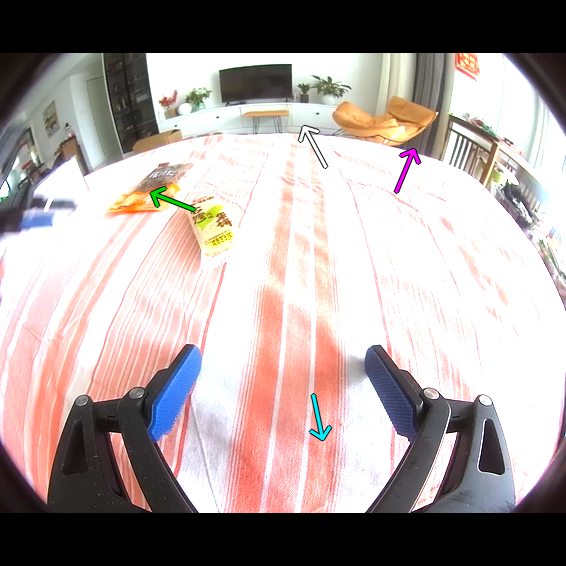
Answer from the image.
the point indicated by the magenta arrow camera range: 1.573m
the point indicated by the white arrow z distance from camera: 1.961m
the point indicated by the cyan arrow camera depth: 0.094m
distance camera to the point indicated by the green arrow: 0.227m
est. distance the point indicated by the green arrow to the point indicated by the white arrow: 2.463m
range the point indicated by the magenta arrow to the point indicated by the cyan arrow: 2.485m
